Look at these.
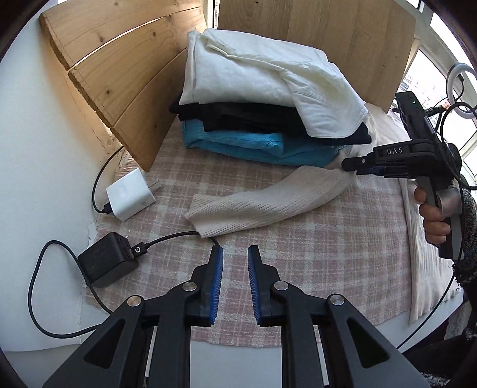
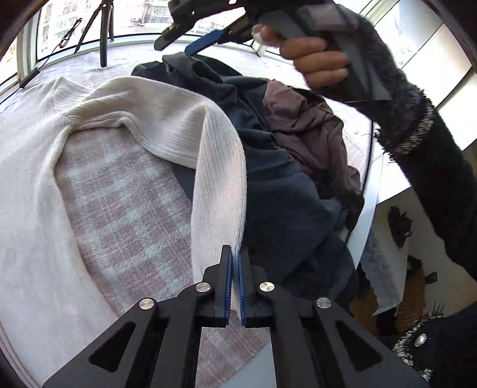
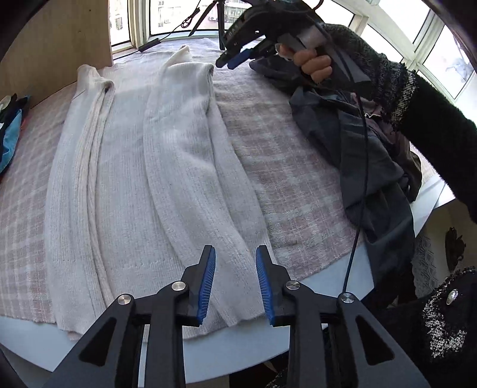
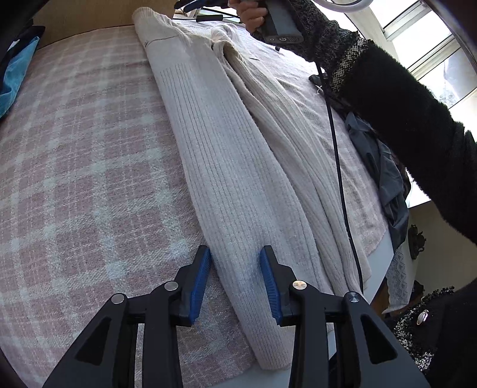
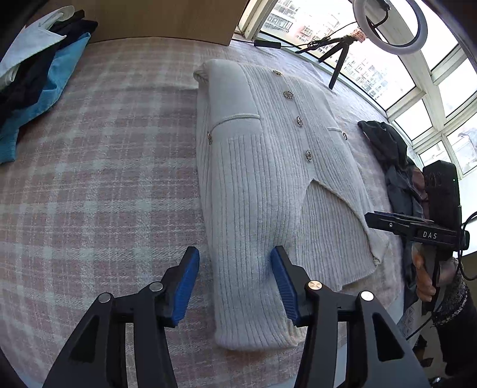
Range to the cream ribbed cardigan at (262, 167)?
about 12.7 centimeters

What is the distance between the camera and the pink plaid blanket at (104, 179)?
about 12.8 centimeters

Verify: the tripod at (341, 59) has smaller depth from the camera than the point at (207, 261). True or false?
false

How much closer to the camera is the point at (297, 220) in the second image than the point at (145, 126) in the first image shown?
4.2 centimeters

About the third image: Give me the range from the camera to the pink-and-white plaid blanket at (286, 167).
about 22.8 centimeters

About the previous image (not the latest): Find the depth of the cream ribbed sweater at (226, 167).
about 13.1 centimeters

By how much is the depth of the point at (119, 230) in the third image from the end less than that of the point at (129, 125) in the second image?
3.3 centimeters

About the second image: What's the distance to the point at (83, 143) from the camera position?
about 16.8 centimeters

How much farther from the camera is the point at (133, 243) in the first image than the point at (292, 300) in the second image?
12.8 centimeters

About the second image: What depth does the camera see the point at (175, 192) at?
about 19.8 centimeters

